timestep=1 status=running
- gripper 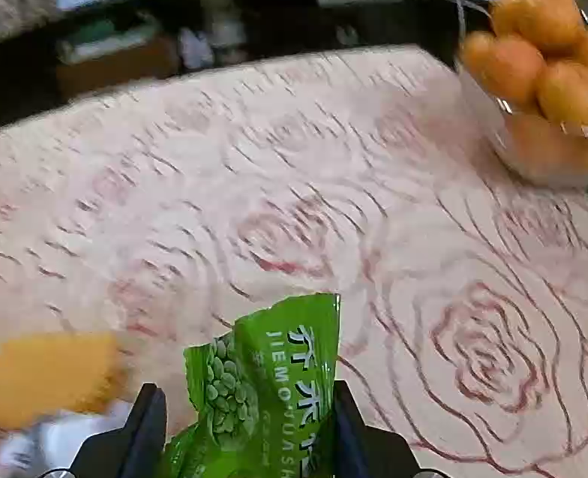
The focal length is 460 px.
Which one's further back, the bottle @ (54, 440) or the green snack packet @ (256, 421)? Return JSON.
{"result": "bottle"}
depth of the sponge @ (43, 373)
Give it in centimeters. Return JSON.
{"result_cm": 19.8}
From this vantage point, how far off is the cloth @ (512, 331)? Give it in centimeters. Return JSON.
{"result_cm": 22.0}
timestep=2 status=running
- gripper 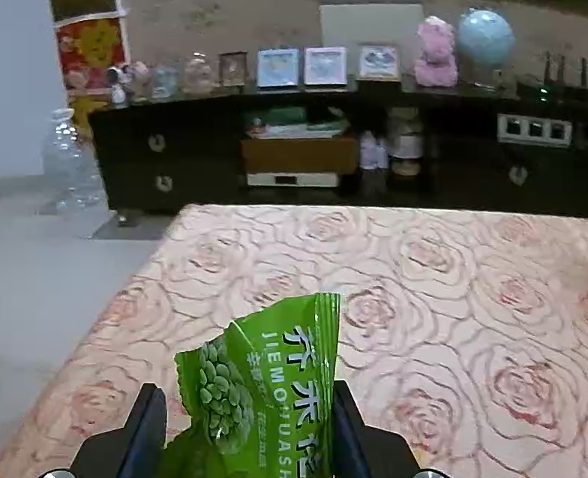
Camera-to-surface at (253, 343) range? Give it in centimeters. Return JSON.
{"result_cm": 10.4}
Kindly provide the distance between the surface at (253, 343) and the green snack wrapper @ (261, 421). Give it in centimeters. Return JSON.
{"result_cm": 1.9}
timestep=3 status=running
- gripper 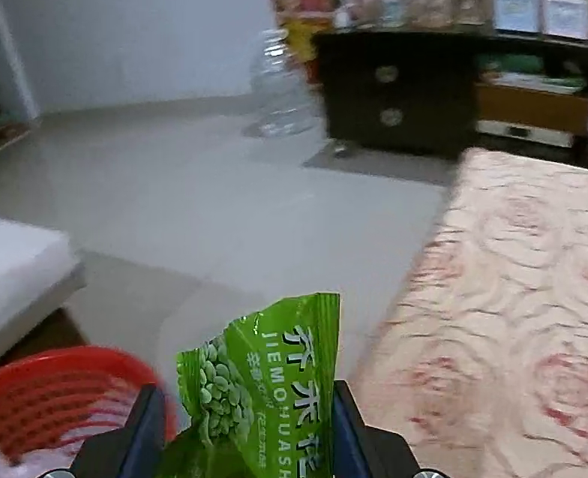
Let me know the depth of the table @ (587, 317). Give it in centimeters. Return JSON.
{"result_cm": 31.6}
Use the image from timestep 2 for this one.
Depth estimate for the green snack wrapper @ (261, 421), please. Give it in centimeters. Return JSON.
{"result_cm": 10.1}
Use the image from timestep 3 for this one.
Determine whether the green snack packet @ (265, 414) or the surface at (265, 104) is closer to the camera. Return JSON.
{"result": "green snack packet @ (265, 414)"}
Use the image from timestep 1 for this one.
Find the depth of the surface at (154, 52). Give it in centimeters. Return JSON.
{"result_cm": 123.7}
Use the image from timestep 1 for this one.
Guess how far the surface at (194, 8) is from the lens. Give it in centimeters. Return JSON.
{"result_cm": 129.1}
